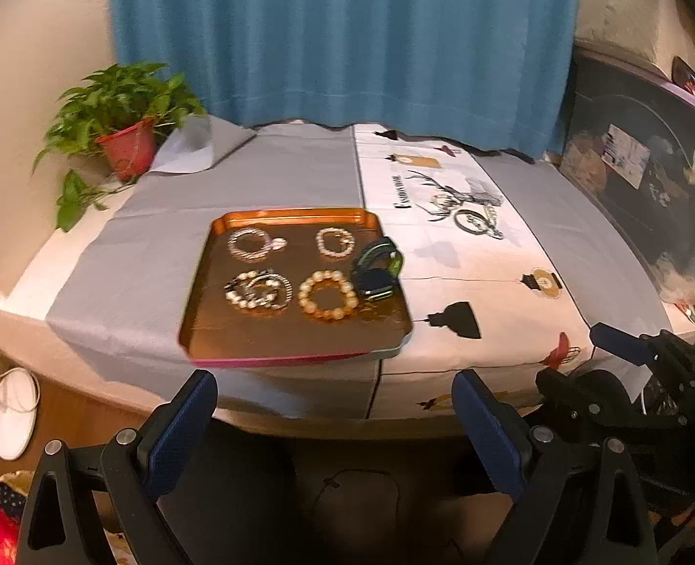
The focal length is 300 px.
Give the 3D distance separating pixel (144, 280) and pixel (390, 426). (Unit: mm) Approx. 548 millimetres.
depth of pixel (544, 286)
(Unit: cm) Approx. 38.8 centimetres.
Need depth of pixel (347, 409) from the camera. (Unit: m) Approx. 0.393 metres.
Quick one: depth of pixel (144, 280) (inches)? Approx. 14.0 inches.
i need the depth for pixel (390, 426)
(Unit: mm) Approx. 590 millimetres.
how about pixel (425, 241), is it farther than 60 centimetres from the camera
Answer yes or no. No.
